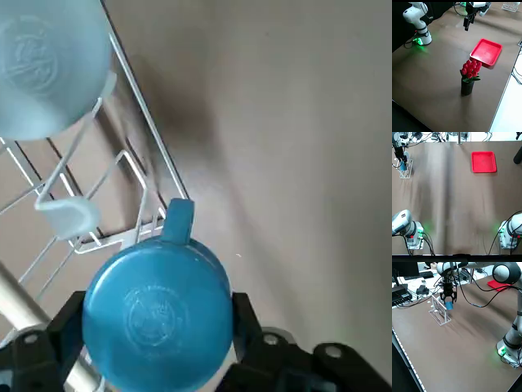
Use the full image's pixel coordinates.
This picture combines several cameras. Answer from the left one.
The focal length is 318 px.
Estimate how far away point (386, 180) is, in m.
0.296
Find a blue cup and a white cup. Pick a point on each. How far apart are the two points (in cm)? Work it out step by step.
Blue cup: at (158, 320), depth ≈ 12.3 cm
White cup: at (22, 60), depth ≈ 10.7 cm
Offset in the image plane ≈ 10.4 cm
Depth offset = 12.3 - 10.7 = 1.6 cm
Straight-line distance = √(offset in the image plane² + depth offset²) = √(10.4² + 1.6²) = 10.5 cm
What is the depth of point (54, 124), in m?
0.126
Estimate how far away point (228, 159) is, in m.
0.291
